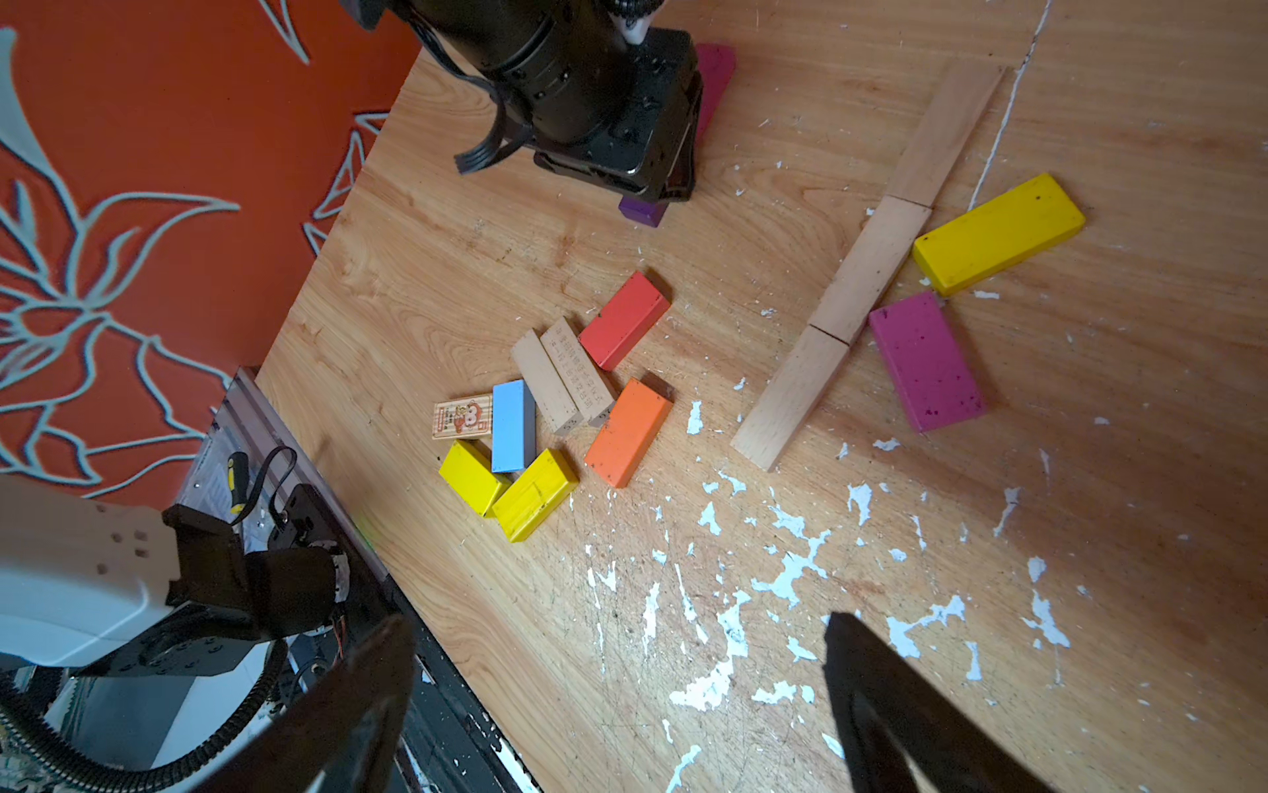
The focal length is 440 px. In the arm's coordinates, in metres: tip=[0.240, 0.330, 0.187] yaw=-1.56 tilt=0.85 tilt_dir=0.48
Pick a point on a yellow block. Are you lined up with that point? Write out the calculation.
Yellow block: at (998, 229)
Spot straight below the gripper: (766, 567)
Error right in the image ≈ 0.123 m
Error up in the image ≈ 0.150 m
Image right, in the arm's axes = (cos(yaw), sin(yaw)) = (cos(-1.56), sin(-1.56)) = (0.011, -1.000)
Image up, in the arm's axes = (-sin(yaw), cos(yaw)) = (1.000, 0.011)
Move = error right * image right + error up * image up = 0.123 * (0.011, -1.000) + 0.150 * (1.000, 0.011) = (0.151, -0.121) m
Target = tip + move = (0.240, 0.330) + (0.151, -0.121) = (0.391, 0.209) m
Distance to move = sqrt(0.151^2 + (-0.121)^2) = 0.193 m
Lined up (within 0.02 m)? 0.193 >= 0.02, so no
